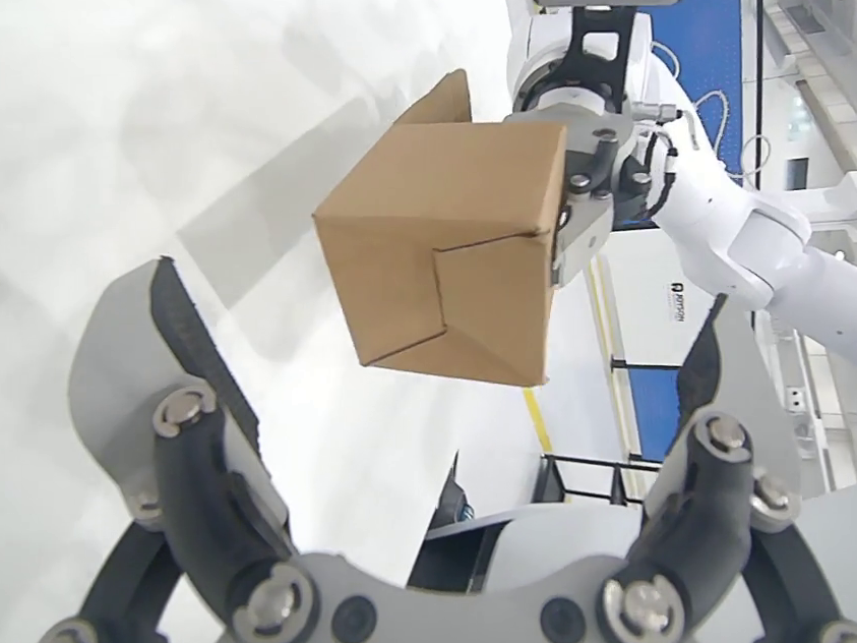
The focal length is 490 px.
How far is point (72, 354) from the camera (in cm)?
17.3
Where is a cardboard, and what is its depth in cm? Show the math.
Pixel: (436, 234)
Edge pixels: (315, 212), (553, 233)
Apparent span = sqrt((553 - 315)**2 + (233 - 212)**2) = 239 px
Actual span ~ 8.2 cm
Distance from the camera = focal length * actual span / apparent span = 490 * 8.2 / 239 = 16.8 cm
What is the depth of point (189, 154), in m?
0.220
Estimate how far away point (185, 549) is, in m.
0.063
